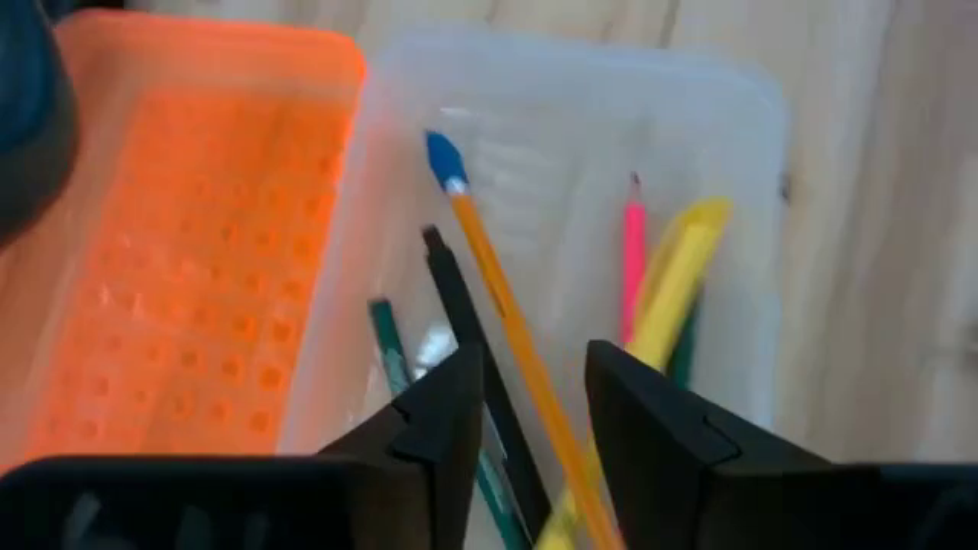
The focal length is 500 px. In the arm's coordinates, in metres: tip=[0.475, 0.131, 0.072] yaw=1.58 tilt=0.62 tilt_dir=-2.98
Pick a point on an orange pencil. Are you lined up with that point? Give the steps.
Orange pencil: at (505, 320)
Spot straight below the gripper: (543, 383)
Error right in the picture ≈ -0.013 m
Error up in the picture ≈ 0.021 m
Picture right, in the arm's axes = (cos(yaw), sin(yaw)) = (cos(1.58), sin(1.58)) = (-0.009, 1.000)
Picture up, in the arm's axes = (-sin(yaw), cos(yaw)) = (-1.000, -0.009)
Move = error right × picture right + error up × picture up = -0.013 × (-0.009, 1.000) + 0.021 × (-1.000, -0.009) = (-0.021, -0.013) m
New position = tip + move = (0.475, 0.131) + (-0.021, -0.013) = (0.454, 0.118) m
Length of the move = √((-0.021)² + (-0.013)²) = 0.025 m
Lined up (within 0.02 m)? 0.025 ≥ 0.02, so no
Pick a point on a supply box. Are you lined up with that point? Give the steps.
Supply box: at (734, 182)
Spot straight below the gripper: (543, 383)
Error right in the picture ≈ 0.072 m
Error up in the picture ≈ 0.070 m
Picture right, in the arm's axes = (cos(yaw), sin(yaw)) = (cos(1.58), sin(1.58)) = (-0.009, 1.000)
Picture up, in the arm's axes = (-sin(yaw), cos(yaw)) = (-1.000, -0.009)
Move = error right × picture right + error up × picture up = 0.072 × (-0.009, 1.000) + 0.070 × (-1.000, -0.009) = (-0.071, 0.071) m
New position = tip + move = (0.475, 0.131) + (-0.071, 0.071) = (0.404, 0.202) m
Length of the move = √((-0.071)² + 0.071²) = 0.100 m
Lined up (within 0.02 m)? 0.100 ≥ 0.02, so no
